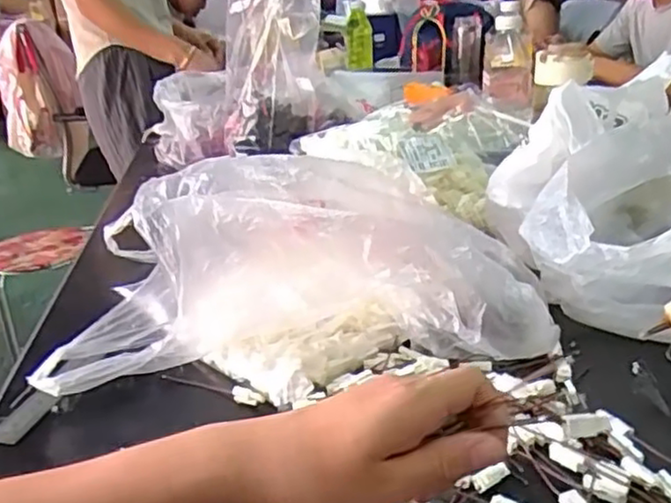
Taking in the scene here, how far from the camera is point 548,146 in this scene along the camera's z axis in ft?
2.214

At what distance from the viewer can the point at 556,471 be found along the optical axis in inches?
17.83

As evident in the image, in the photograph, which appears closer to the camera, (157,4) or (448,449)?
(448,449)

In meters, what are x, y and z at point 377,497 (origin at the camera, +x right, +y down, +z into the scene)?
(0.020, 0.118, 0.332)

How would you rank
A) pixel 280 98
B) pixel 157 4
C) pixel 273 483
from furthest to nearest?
pixel 157 4 > pixel 280 98 > pixel 273 483

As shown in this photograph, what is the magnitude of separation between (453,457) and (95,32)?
1.959 m

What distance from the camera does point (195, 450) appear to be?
1.098 ft

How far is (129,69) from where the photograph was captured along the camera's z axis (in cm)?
195.8

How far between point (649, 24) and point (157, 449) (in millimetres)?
2144

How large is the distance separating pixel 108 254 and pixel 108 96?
1.288 meters

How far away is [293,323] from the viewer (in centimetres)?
56.7

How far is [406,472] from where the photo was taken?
0.332 metres

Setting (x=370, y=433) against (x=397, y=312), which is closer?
(x=370, y=433)

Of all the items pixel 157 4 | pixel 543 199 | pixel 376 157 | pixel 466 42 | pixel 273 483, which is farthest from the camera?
pixel 157 4

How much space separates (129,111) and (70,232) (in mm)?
471

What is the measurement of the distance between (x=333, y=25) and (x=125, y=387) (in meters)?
2.385

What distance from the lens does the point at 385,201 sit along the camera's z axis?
637 millimetres

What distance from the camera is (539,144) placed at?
68.3 centimetres

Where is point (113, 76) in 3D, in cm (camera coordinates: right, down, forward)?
(-64.8, -51.0, 201.1)

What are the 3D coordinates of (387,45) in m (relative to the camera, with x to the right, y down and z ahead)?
(0.176, -0.695, 2.321)

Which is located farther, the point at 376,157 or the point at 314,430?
the point at 376,157

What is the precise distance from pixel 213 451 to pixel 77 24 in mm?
2006

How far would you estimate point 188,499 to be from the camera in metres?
0.323
